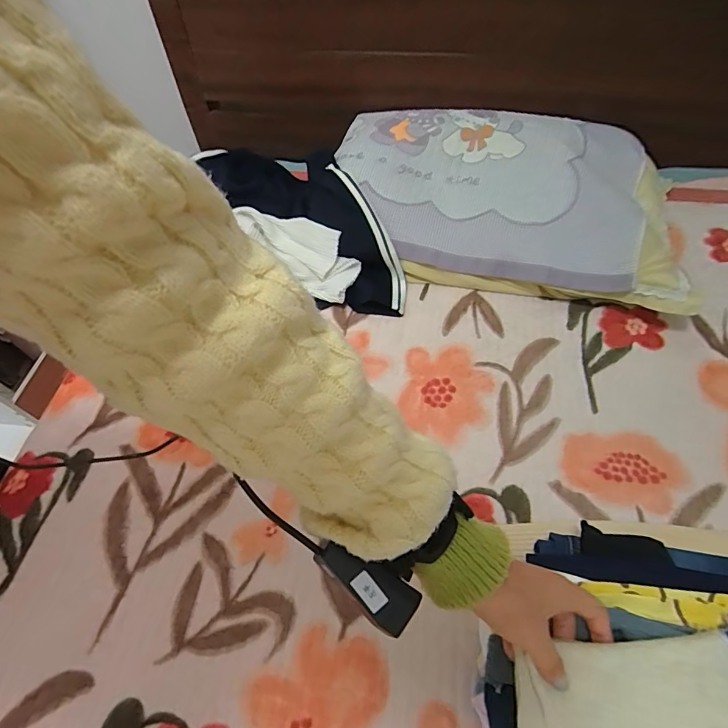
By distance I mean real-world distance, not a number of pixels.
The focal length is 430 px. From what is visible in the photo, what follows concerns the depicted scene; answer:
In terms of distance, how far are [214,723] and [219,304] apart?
0.44m

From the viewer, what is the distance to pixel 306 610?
471mm

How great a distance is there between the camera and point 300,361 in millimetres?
224

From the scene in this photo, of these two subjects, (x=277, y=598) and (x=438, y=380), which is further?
(x=438, y=380)

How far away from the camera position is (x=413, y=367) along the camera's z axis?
0.65 metres

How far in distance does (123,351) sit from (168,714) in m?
0.44

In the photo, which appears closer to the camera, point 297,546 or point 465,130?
point 297,546

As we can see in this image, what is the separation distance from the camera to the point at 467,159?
0.78m

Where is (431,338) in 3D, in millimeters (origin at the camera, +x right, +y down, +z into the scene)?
(109, -42, 687)

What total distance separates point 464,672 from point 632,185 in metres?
0.73

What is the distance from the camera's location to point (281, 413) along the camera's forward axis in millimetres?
225

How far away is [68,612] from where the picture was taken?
475 millimetres

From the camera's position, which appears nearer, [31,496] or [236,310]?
[236,310]

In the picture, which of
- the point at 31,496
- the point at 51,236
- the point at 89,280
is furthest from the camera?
the point at 31,496

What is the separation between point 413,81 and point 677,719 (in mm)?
1000

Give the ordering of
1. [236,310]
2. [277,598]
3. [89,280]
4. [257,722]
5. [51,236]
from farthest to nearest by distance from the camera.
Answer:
[277,598]
[257,722]
[236,310]
[89,280]
[51,236]

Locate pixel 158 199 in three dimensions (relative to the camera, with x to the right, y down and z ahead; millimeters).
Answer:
(-78, -63, 161)

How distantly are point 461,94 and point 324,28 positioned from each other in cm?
29.7

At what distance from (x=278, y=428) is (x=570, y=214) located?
66.6 centimetres

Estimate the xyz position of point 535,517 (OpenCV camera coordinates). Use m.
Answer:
(0.209, 0.187, 0.518)

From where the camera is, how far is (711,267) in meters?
0.75

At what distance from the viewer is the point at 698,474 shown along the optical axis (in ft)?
1.78

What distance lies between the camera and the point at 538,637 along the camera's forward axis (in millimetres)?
286
